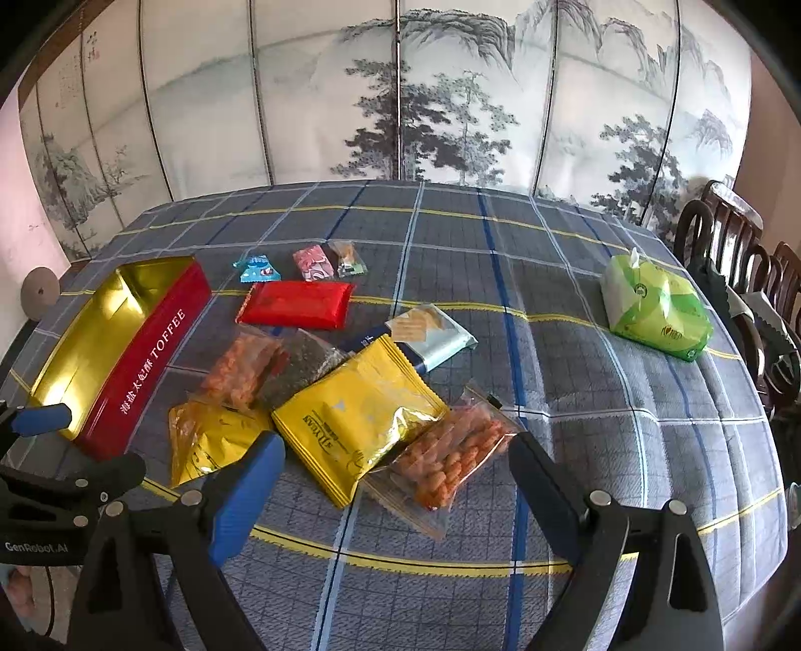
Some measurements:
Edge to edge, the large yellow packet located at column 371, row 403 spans 2.3 in.
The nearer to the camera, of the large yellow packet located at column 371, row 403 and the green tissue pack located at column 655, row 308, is the large yellow packet.
